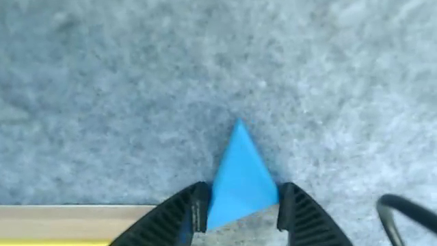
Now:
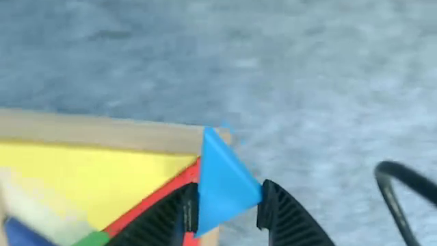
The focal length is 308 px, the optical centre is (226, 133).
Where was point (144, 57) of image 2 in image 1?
[53, 140]
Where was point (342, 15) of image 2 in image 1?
[266, 75]
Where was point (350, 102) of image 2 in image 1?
[297, 165]
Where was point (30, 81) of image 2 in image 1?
out of view
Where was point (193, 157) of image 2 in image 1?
hidden
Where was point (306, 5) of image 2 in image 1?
[222, 69]
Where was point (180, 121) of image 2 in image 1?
[109, 201]
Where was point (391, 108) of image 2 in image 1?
[346, 168]
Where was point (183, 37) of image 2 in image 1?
[91, 115]
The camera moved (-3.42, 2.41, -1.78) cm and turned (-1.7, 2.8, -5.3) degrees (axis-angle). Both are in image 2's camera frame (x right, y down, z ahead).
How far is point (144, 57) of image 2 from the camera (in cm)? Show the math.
Same point in image 1: (53, 140)
Lens distortion: small
With the camera's turn undone = (53, 140) rotated by (1.7, -2.8, 5.3) degrees = (33, 114)
Parallax in x = 33 - 144 = -111 px
Pixels from centre = 33 - 226 = -193 px
Depth = (focal length × move right - pixels from centre × move ahead) / parallax = (308 × (-3.42) - (-193) × (-1.78)) / (-111) = (-1053.36 - 343.54) / (-111) = -1396.9 / (-111) = 12.6 cm
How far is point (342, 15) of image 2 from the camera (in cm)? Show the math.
Same point in image 1: (266, 75)
Lens distortion: small
With the camera's turn undone = (266, 75) rotated by (1.7, -2.8, 5.3) degrees = (257, 69)
Parallax in x = 257 - 342 = -85 px
Pixels from centre = 257 - 226 = 31 px
Depth = (focal length × move right - pixels from centre × move ahead) / parallax = (308 × (-3.42) - 31 × (-1.78)) / (-85) = (-1053.36 - (-55.18)) / (-85) = -998.18 / (-85) = 11.7 cm
